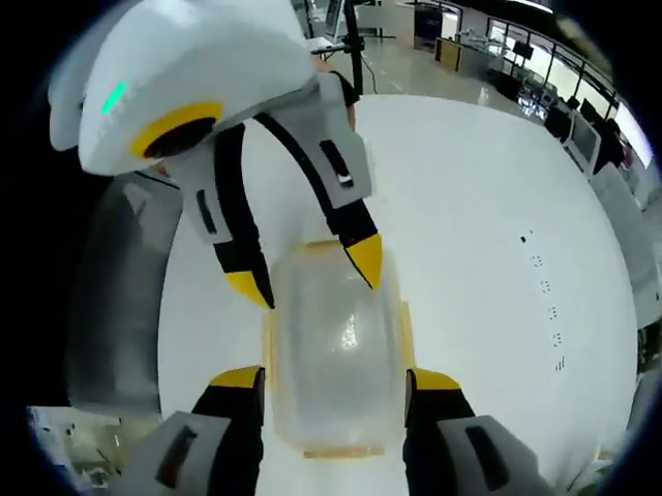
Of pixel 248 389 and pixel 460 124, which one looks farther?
pixel 460 124

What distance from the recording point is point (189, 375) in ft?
0.721

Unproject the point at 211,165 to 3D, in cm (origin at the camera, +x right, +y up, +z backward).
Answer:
(-5.6, 4.6, -8.3)

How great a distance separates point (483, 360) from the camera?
0.623 feet

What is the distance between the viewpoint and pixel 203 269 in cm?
28.8

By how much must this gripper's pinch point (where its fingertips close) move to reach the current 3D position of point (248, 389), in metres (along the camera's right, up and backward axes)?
(-0.048, 0.000, 0.047)

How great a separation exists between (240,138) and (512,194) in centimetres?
42.2

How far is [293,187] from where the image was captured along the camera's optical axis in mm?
332

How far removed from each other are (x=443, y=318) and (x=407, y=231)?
0.120 m

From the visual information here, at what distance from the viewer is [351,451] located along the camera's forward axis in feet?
0.545

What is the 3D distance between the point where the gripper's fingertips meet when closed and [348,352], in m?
0.098

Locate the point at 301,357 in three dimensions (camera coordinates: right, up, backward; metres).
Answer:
(-0.033, -0.101, -0.220)

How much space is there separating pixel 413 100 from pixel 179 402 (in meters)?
0.816

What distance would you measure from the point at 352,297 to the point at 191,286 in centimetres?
23.5

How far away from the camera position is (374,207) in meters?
0.293

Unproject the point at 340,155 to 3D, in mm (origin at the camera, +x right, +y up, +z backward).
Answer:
(4, 48, -87)

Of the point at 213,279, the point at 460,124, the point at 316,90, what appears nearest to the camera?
the point at 316,90

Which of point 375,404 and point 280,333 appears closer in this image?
point 375,404

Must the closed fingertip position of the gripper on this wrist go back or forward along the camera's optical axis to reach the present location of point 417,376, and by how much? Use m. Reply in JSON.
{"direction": "back", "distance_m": 0.038}

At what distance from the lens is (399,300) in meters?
0.236

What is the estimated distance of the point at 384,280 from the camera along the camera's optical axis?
0.248 meters

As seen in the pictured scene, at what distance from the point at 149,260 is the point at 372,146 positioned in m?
0.460

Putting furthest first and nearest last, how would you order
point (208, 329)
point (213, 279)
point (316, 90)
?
1. point (213, 279)
2. point (208, 329)
3. point (316, 90)

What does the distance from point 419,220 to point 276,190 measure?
22.5 centimetres

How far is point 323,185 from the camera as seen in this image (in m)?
0.095

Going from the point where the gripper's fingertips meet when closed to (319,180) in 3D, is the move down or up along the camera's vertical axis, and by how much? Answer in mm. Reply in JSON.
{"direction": "up", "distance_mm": 93}

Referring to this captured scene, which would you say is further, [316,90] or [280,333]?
[280,333]
